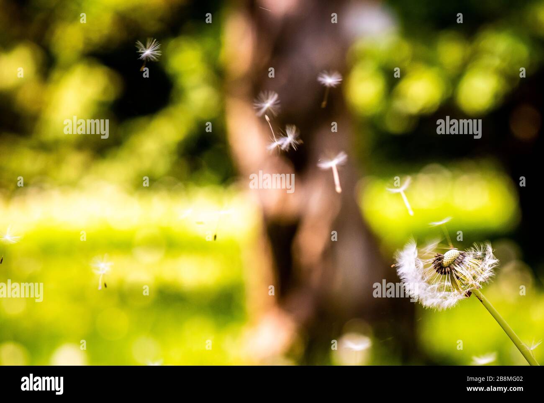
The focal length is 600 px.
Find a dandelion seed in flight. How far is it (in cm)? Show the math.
Position in the image: (333, 166)
Opposite edges: (334, 157), (336, 192)
Span in pixels = √((336 − 334)² + (192 − 157)²) = 35 px
True span ≈ 1.6 cm
Distance = focal length × true span ÷ span in pixels = 600 × 1.6 ÷ 35 = 27.4 cm
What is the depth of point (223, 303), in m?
0.323
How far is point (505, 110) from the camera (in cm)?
35.0
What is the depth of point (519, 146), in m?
0.339
